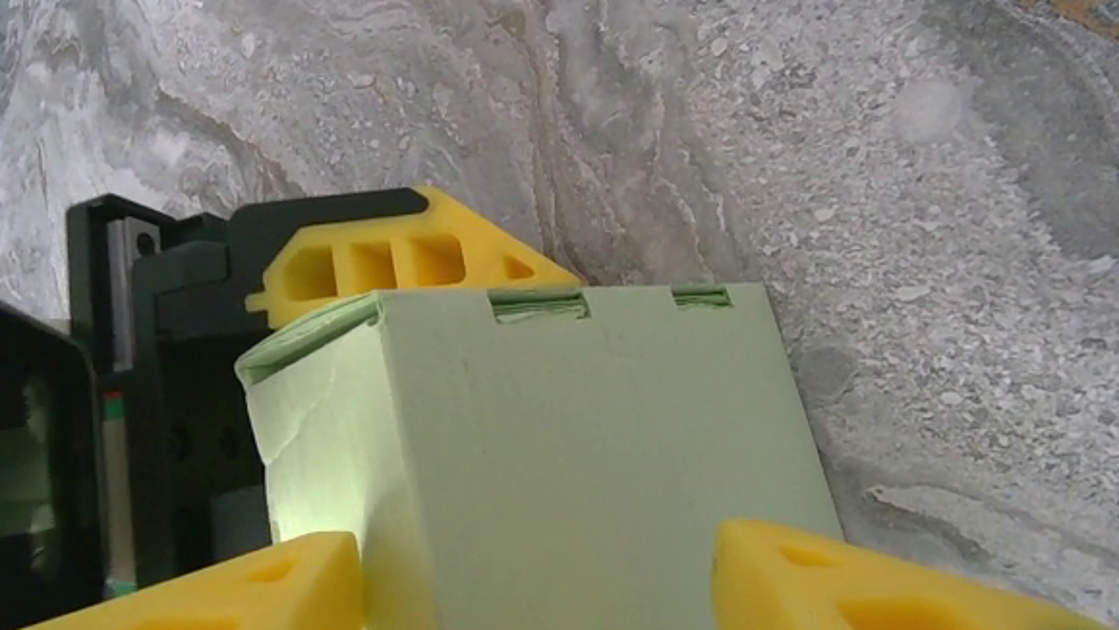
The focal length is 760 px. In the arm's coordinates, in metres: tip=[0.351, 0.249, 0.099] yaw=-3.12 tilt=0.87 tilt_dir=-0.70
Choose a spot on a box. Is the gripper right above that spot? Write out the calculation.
Box: at (536, 457)
Going straight down, the gripper lands at: (648, 521)
Error right in the image ≈ -0.006 m
Error up in the image ≈ 0.011 m
Image right, in the arm's axes = (cos(yaw), sin(yaw)) = (cos(-3.12), sin(-3.12)) = (-1.000, -0.022)
Image up, in the arm's axes = (-sin(yaw), cos(yaw)) = (0.022, -1.000)
Move = error right · image right + error up · image up = -0.006 · (-1.000, -0.022) + 0.011 · (0.022, -1.000) = (0.006, -0.011) m
New position = tip + move = (0.351, 0.249) + (0.006, -0.011) = (0.357, 0.238) m
Length of the move = √(0.006² + (-0.011)²) = 0.013 m
Lined up (within 0.02 m)? 0.013 < 0.02, so yes
